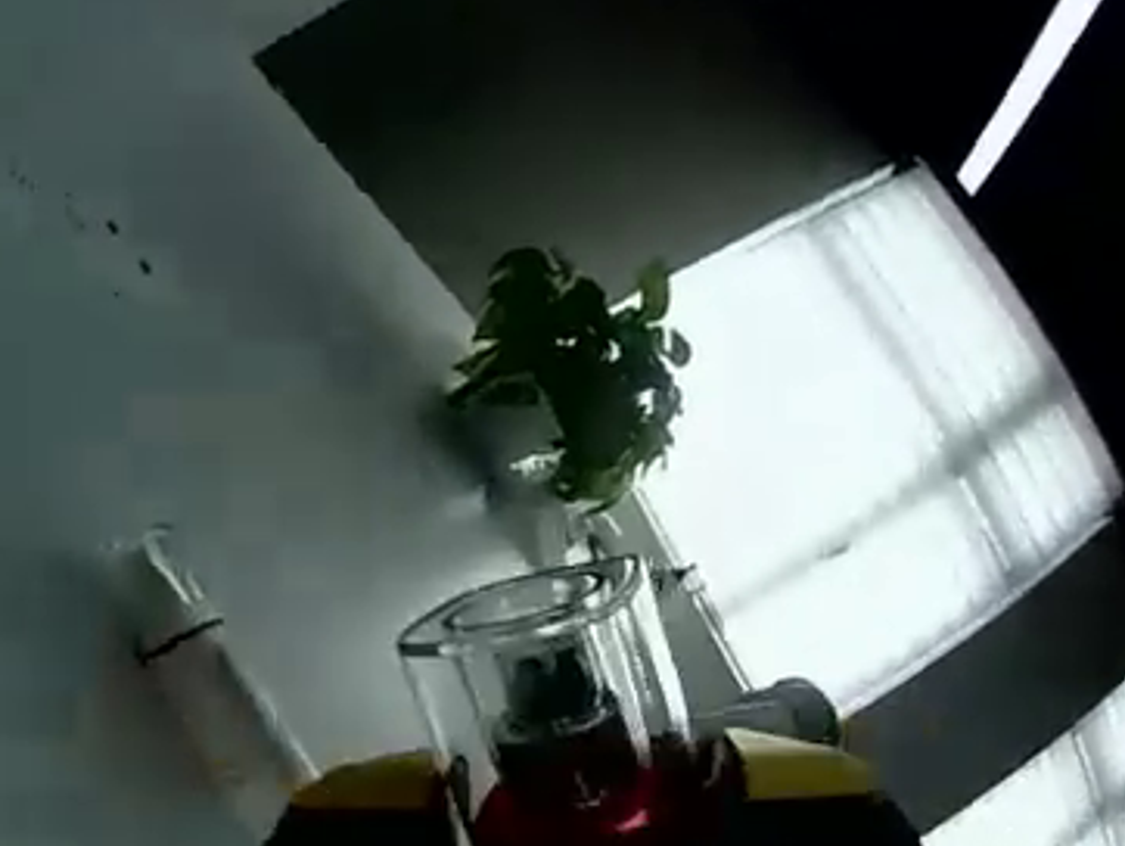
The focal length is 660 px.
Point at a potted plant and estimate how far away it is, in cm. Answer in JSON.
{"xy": [564, 387], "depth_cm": 85.3}
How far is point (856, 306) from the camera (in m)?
2.419
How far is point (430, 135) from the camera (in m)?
2.619
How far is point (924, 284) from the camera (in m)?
2.391
